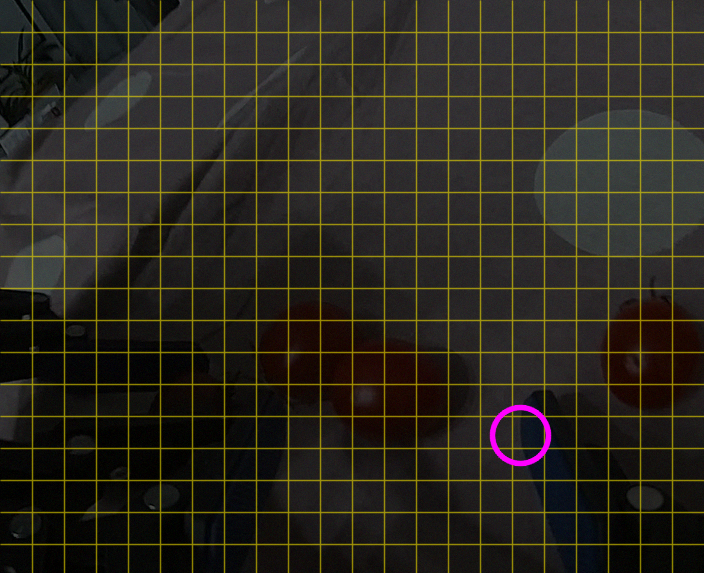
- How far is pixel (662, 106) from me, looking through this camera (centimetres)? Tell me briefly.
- Looking through the camera, pixel (662, 106) is about 15.8 centimeters away.
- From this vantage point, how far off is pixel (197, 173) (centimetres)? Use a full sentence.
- From the viewpoint of this photo, pixel (197, 173) is 20.4 centimeters away.
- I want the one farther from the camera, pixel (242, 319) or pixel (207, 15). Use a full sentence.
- Between pixel (242, 319) and pixel (207, 15), the one lying at greater depth is pixel (207, 15).
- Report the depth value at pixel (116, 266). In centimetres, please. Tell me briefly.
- From the lens, pixel (116, 266) is about 19.1 centimeters away.
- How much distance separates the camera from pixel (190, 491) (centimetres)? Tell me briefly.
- The scene depth at pixel (190, 491) is 7.9 centimeters.
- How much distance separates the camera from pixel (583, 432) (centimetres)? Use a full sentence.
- Relative to the camera, pixel (583, 432) sits at a depth of 11.7 centimeters.
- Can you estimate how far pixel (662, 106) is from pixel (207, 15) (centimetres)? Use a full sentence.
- In the real scene, pixel (207, 15) and pixel (662, 106) are separated by 39.8 centimeters, point to point.
